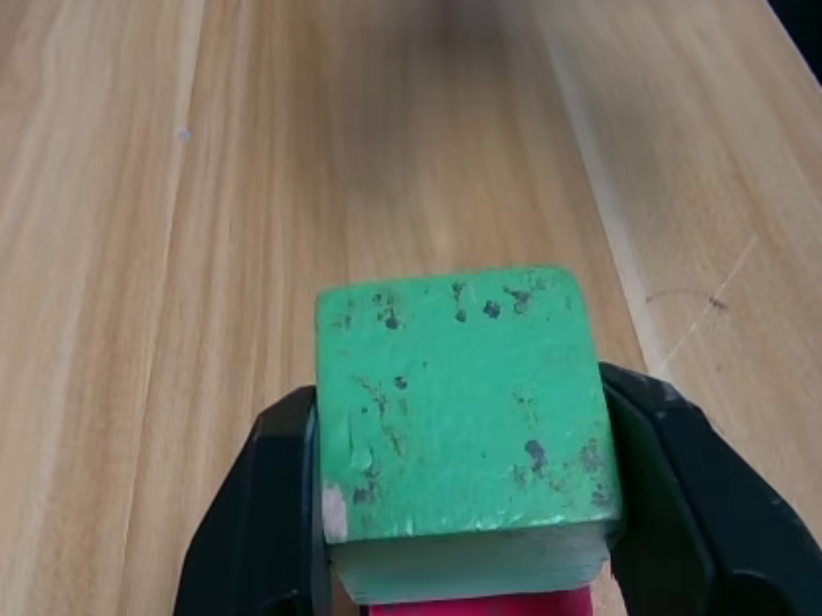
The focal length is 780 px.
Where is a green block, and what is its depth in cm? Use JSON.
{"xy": [465, 437], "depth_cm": 10.5}
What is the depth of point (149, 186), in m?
0.267
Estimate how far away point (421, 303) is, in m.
0.116
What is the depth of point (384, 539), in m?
0.100
